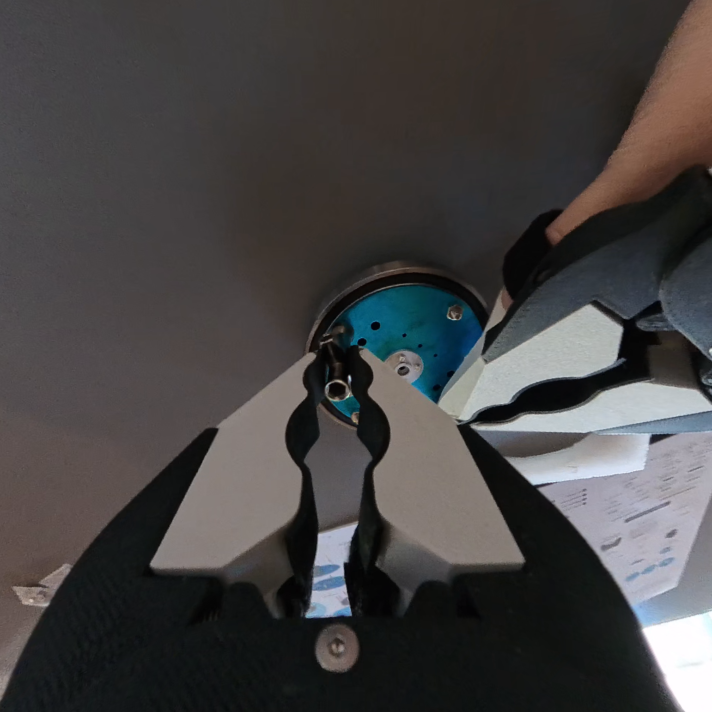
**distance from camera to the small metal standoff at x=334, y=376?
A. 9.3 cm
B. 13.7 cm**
B

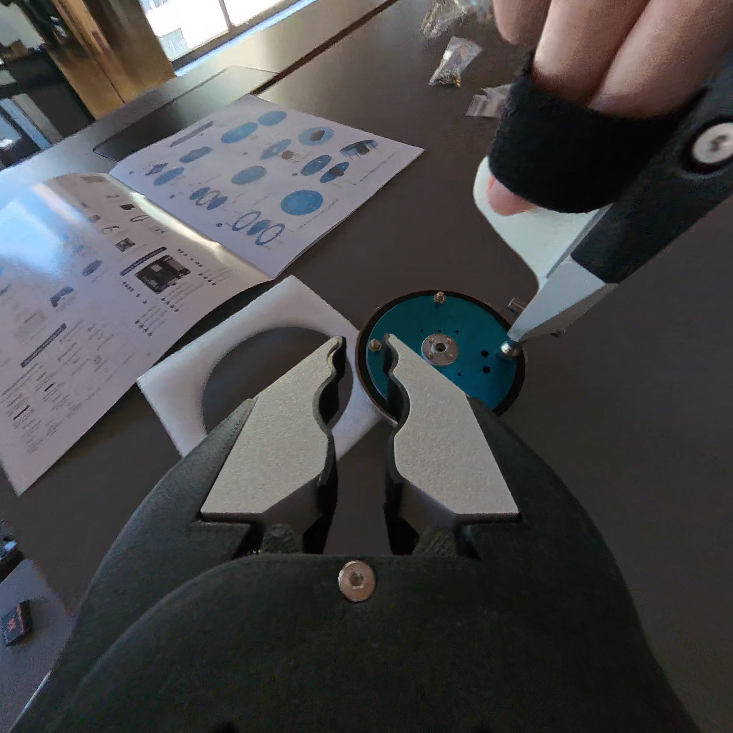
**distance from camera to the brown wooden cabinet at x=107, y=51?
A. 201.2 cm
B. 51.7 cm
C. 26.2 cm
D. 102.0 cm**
A

